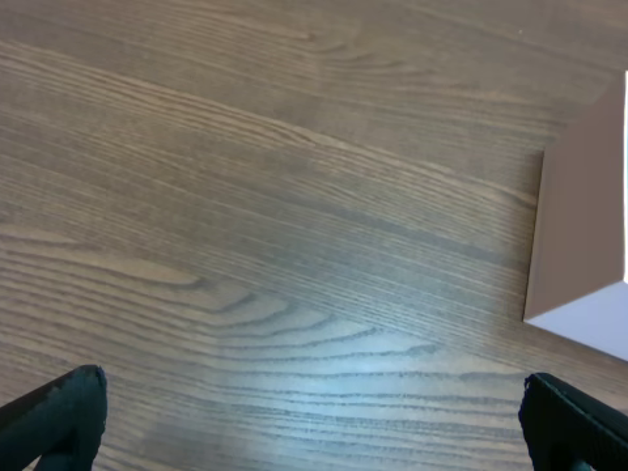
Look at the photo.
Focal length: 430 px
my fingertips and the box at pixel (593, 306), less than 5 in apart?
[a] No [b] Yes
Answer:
[a] No
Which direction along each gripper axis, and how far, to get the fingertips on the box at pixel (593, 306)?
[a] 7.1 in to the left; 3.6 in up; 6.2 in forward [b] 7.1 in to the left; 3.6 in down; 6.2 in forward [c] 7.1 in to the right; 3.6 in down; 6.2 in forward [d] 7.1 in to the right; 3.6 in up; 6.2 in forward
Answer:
[c] 7.1 in to the right; 3.6 in down; 6.2 in forward
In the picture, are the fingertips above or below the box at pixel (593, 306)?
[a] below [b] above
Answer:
[a] below
